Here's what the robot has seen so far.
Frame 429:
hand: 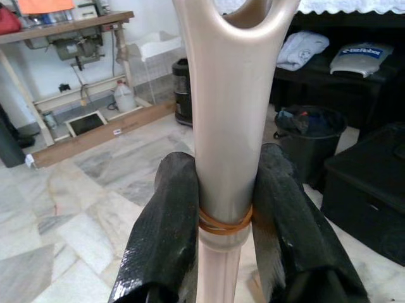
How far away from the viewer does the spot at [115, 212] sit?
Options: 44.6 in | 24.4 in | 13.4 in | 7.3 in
44.6 in
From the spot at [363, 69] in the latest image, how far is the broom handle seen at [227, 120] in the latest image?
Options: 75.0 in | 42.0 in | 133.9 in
42.0 in
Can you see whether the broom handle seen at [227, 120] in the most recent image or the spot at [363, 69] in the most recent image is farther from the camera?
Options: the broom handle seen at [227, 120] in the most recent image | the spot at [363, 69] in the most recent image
the spot at [363, 69] in the most recent image
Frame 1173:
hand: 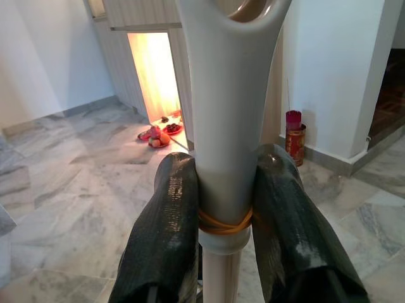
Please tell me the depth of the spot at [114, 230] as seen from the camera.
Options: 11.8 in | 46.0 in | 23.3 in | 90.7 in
46.0 in
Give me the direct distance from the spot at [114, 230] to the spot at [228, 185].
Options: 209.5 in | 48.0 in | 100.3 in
48.0 in
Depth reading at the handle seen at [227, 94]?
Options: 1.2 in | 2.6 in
2.6 in
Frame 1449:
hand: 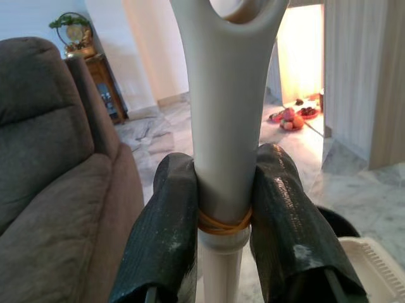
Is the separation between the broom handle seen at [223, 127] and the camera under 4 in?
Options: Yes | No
Yes
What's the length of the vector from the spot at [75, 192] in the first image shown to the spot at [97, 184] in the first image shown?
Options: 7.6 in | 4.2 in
4.2 in
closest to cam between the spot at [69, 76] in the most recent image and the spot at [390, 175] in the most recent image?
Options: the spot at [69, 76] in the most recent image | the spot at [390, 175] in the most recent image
the spot at [69, 76] in the most recent image
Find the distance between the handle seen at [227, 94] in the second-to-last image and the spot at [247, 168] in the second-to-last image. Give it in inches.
0.9 in
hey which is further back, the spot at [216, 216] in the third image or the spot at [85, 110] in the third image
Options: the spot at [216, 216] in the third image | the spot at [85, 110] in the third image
the spot at [85, 110] in the third image
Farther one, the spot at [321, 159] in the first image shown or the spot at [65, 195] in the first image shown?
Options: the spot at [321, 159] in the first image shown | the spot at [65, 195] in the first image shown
the spot at [65, 195] in the first image shown
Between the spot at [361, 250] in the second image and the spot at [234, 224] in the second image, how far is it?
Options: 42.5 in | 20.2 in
42.5 in
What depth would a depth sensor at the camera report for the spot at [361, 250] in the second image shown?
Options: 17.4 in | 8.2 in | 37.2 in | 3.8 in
37.2 in
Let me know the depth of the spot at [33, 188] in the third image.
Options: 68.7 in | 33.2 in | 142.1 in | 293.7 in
33.2 in
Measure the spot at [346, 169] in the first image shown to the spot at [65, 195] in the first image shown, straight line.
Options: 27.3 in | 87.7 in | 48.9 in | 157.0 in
48.9 in
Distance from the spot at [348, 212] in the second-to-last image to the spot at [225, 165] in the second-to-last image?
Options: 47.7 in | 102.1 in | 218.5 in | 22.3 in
47.7 in
